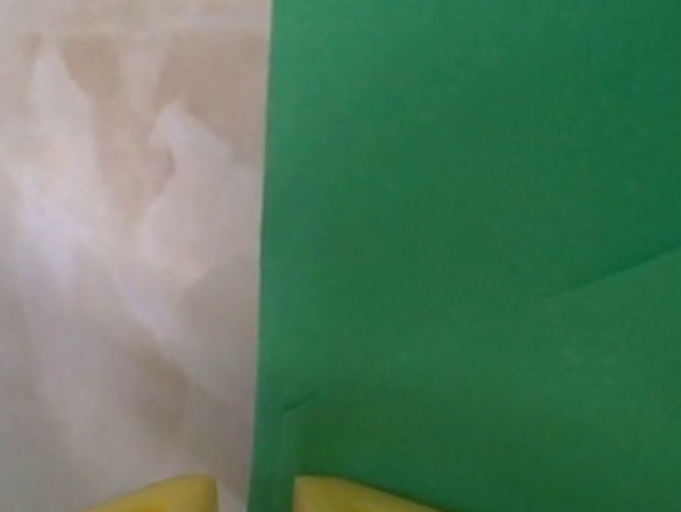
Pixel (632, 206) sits 2.5 inches from the camera.
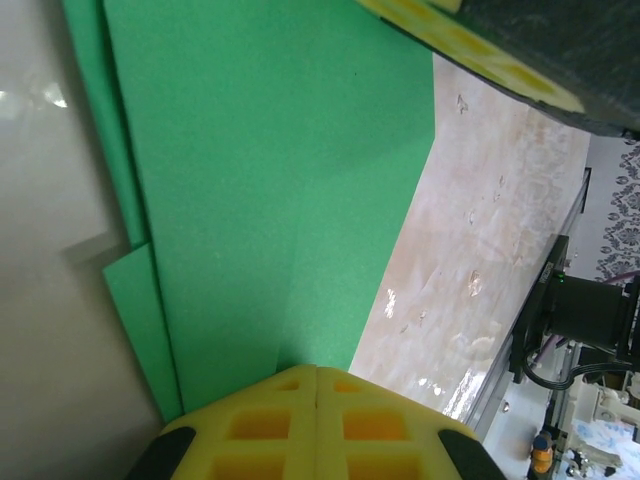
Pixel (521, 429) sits 20.5 inches from the camera.
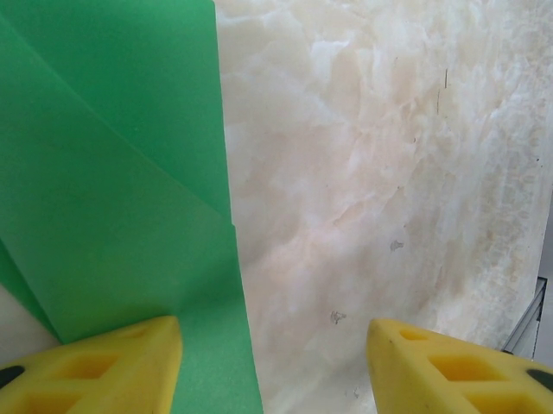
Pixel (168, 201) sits 3.4 inches from the camera.
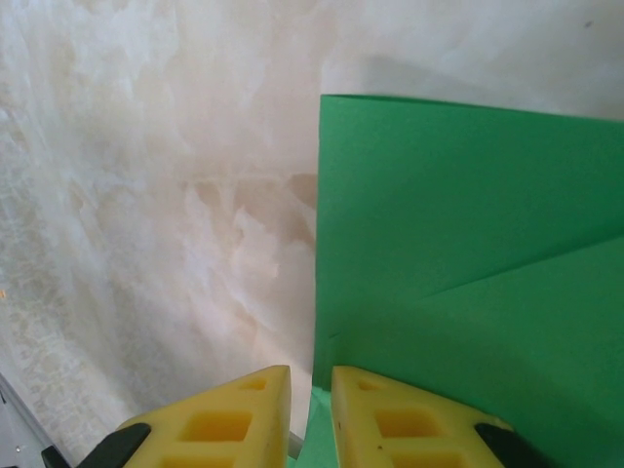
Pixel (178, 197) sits 4.5 inches from the camera.
